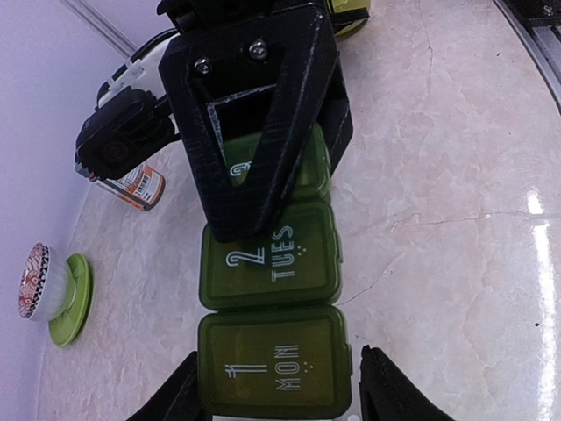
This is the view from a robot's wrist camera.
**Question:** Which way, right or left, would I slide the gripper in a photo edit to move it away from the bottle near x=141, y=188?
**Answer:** Right

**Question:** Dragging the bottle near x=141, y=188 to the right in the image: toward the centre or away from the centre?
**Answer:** Toward the centre

